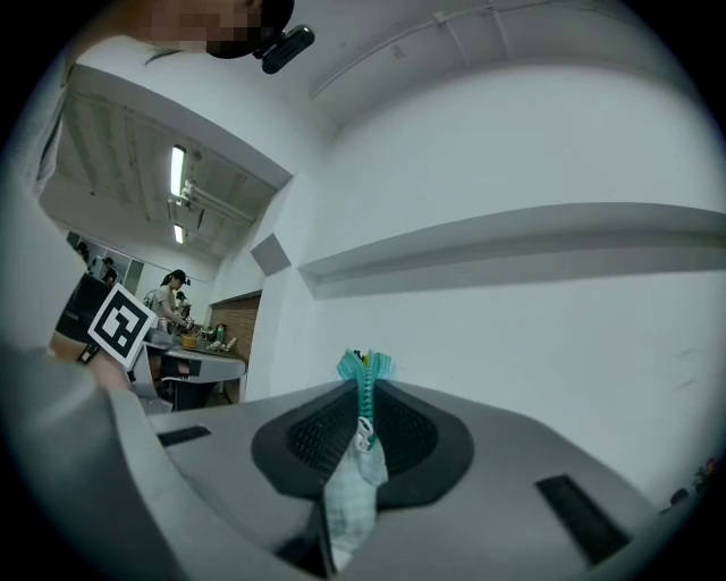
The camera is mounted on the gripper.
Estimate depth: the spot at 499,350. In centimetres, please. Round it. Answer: 42 centimetres
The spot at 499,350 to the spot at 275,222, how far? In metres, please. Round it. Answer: 1.16 metres
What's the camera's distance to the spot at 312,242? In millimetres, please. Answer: 882 millimetres
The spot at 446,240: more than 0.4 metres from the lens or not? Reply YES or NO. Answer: YES
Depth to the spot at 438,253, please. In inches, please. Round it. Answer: 24 inches
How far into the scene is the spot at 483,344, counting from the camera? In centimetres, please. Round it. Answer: 45 centimetres
